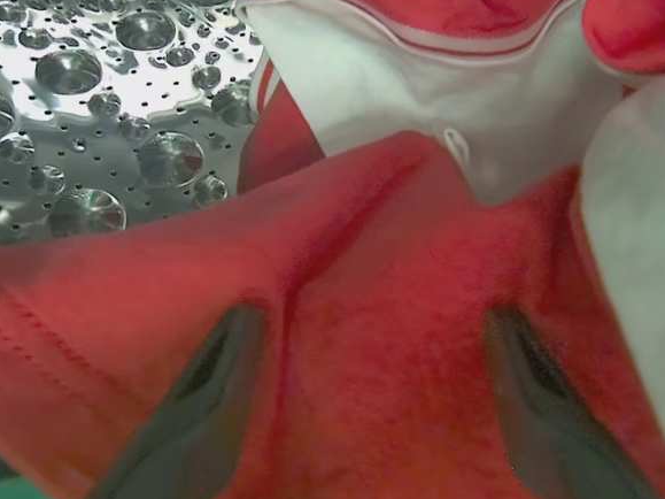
Operator: From where this photo was taken, how far away is the surface at <100, 160>?
a. 0.050 meters b. 0.229 meters c. 0.107 meters
Robot: b. 0.229 meters
Operator: Find the depth of the surface at <177, 147>.
a. 0.237 meters b. 0.124 meters
Robot: a. 0.237 meters
Operator: Farther one, the surface at <593, 436> or the surface at <175, 187>?
a. the surface at <593, 436> b. the surface at <175, 187>
Robot: b. the surface at <175, 187>
Operator: camera-to-surface at <28, 68> minus camera-to-surface at <549, 394>?
a. 0.062 meters b. 0.099 meters c. 0.159 meters
Robot: c. 0.159 meters
Operator: Distance of the surface at <190, 446> from the lens?
a. 0.145 meters b. 0.078 meters c. 0.042 meters
Robot: b. 0.078 meters
